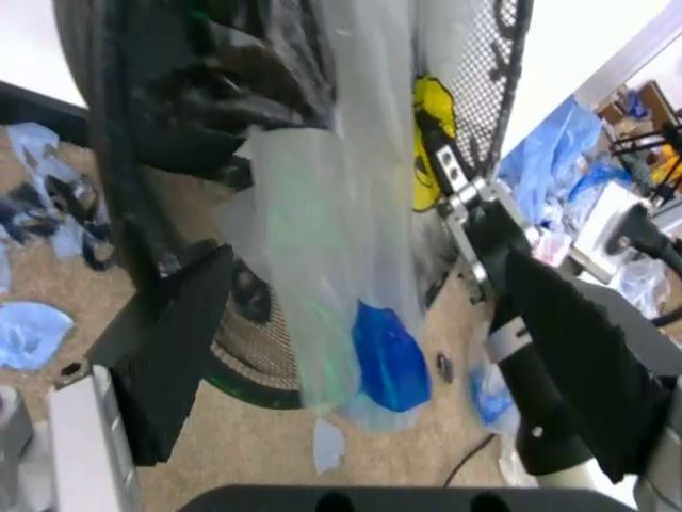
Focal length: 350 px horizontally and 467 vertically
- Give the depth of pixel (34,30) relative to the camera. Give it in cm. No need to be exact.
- 35 cm
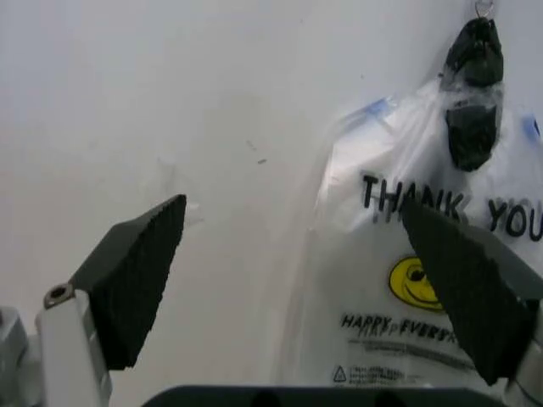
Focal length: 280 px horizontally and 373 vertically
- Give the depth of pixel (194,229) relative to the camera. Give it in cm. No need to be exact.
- 38 cm
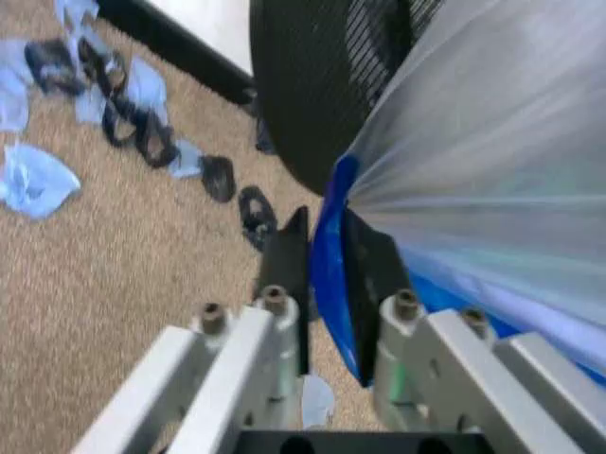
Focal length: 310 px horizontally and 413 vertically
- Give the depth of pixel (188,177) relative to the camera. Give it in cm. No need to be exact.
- 40 cm
